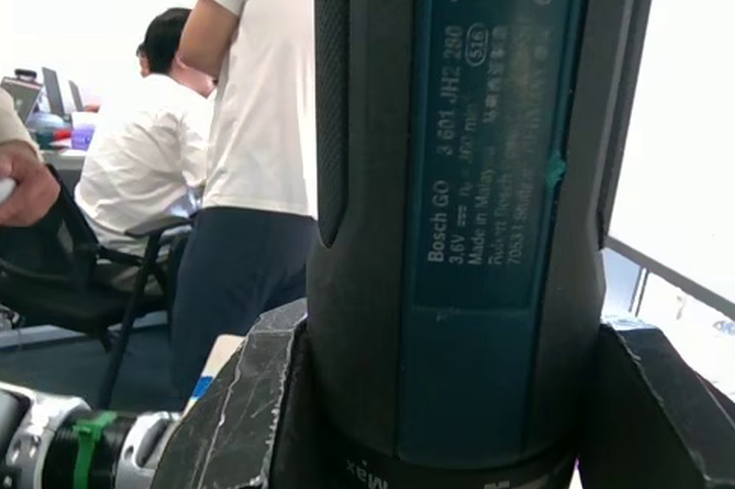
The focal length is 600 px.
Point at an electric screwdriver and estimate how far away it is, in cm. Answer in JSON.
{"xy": [469, 161], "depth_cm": 5.9}
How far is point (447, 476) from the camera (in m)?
0.073
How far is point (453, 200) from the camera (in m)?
0.060
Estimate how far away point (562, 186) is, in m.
0.061
